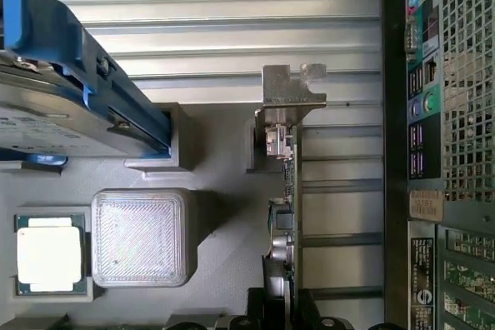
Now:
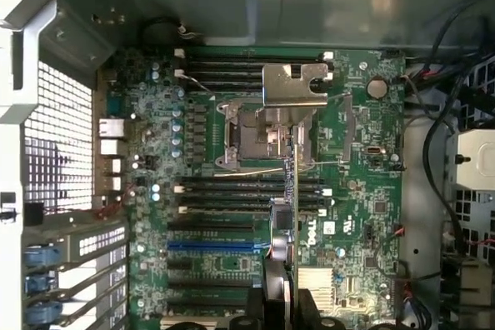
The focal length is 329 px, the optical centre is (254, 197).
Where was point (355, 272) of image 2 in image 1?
out of view
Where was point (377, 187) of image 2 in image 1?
out of view
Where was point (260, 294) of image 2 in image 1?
on the gripper
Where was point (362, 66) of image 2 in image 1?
out of view
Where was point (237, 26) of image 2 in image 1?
out of view
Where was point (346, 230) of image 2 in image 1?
out of view
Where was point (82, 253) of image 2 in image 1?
out of view
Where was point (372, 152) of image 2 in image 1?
out of view
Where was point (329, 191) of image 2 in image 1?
out of view
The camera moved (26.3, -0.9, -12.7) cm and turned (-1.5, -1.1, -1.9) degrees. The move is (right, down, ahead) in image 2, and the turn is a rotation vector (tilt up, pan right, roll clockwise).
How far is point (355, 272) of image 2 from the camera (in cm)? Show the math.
Match in image 1: out of view, so can't triangulate
Depth ≈ 34.3 cm
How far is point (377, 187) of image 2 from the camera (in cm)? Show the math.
Match in image 1: out of view, so can't triangulate
Depth ≈ 33.9 cm
